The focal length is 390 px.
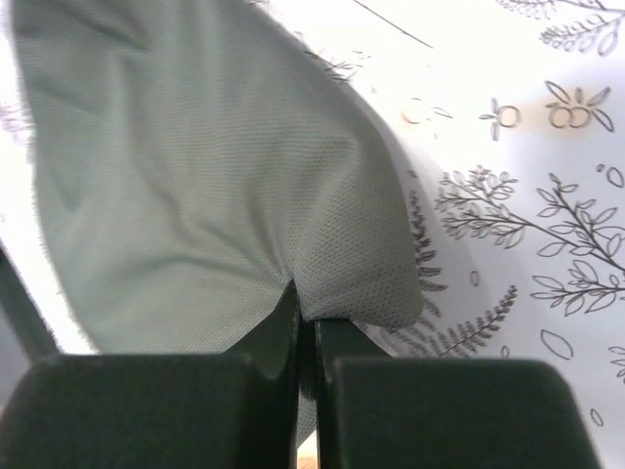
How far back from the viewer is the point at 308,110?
0.411 ft

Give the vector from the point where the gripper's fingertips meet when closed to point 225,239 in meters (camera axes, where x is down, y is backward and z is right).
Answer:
(-0.019, -0.007, -0.034)

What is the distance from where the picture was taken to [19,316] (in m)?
0.445

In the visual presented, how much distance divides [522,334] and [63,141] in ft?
0.766

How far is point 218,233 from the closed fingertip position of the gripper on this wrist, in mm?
44

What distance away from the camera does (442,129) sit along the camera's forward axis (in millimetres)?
118

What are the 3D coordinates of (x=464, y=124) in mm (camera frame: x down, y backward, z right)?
(-34, -114, 45)

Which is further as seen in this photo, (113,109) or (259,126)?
(113,109)

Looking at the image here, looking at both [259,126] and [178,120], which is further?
[178,120]

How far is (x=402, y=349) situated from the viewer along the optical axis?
14.5 cm

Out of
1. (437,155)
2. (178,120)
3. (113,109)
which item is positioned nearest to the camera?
(437,155)

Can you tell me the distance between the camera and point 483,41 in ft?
0.347

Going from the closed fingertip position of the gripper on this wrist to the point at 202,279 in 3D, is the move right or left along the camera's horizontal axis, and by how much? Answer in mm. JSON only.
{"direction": "left", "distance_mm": 47}

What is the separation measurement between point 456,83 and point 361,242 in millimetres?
55

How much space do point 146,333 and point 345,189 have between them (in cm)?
13.4

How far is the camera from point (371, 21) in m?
0.123

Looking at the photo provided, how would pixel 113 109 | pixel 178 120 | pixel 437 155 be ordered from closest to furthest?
pixel 437 155 → pixel 178 120 → pixel 113 109

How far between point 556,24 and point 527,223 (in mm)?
52

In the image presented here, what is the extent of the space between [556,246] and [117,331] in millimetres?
202

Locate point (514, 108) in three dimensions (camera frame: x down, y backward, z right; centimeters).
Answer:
(-3.6, -10.6, 5.6)

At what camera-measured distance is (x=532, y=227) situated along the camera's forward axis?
0.360 feet

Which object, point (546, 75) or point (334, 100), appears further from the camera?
point (334, 100)

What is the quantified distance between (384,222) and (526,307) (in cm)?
5.1

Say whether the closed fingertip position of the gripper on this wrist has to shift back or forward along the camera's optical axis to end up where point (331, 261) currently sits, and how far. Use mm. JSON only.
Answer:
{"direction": "back", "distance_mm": 39}

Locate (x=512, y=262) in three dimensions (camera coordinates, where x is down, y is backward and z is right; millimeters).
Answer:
(7, -115, 60)

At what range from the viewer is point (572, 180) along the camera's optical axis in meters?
0.102

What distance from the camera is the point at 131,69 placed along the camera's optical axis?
173 millimetres
